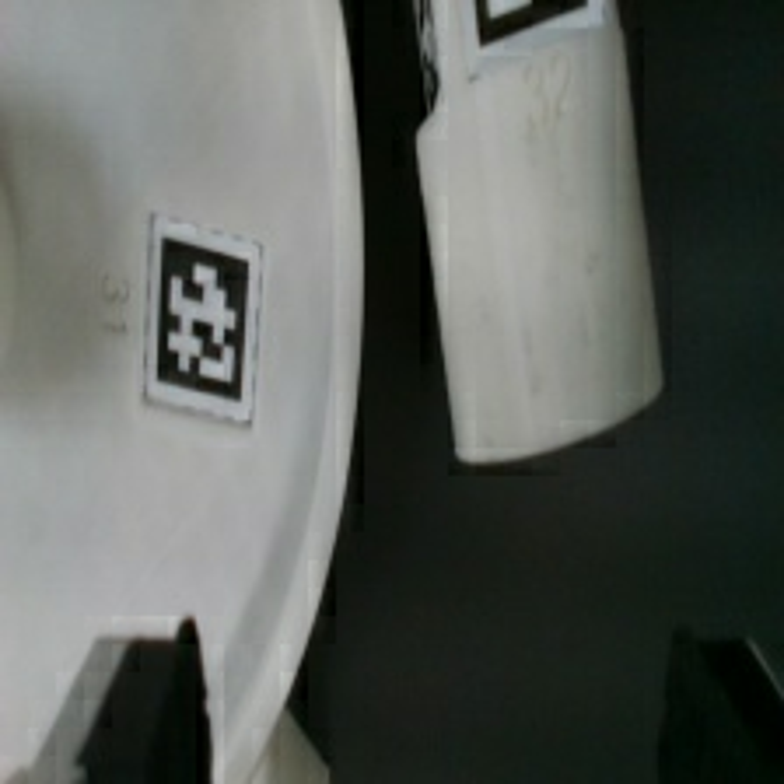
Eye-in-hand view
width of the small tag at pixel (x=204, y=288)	25 mm.
